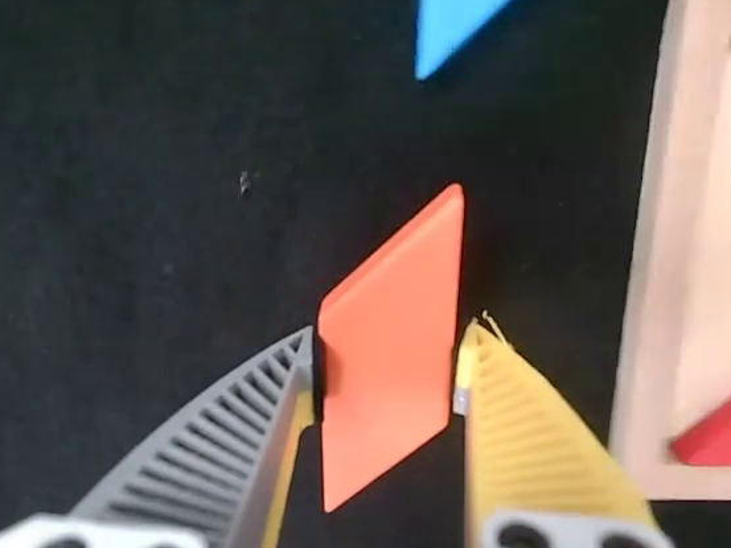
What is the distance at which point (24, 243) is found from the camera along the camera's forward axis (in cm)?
13.7

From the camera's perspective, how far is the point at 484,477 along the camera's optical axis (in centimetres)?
9.0

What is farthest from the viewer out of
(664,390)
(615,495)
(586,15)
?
(664,390)

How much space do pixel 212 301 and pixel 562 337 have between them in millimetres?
82

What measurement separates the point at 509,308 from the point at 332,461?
0.178 feet

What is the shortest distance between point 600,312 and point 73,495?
0.142 metres

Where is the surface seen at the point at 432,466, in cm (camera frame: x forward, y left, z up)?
(15.5, -1.7, -4.9)

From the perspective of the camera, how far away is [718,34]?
4.67 inches

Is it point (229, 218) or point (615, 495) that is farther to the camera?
point (229, 218)

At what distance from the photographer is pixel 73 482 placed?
16.0 cm

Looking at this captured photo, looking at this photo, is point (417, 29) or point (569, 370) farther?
point (569, 370)

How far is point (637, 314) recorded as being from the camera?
0.138m

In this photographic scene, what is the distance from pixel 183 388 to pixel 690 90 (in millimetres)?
131

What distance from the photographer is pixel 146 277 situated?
0.456ft

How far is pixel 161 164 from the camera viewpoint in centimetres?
13.0

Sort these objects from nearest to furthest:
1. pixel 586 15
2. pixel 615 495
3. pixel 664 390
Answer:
pixel 615 495 → pixel 586 15 → pixel 664 390

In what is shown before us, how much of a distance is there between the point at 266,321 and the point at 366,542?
68 mm

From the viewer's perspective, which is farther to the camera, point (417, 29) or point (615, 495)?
point (417, 29)

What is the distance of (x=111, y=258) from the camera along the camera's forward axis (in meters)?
0.138

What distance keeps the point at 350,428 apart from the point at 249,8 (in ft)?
0.301

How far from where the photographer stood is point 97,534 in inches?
2.86

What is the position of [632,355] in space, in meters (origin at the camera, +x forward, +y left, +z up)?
(0.141, -0.061, -0.019)

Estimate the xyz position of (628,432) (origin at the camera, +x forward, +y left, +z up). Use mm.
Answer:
(148, -63, -38)
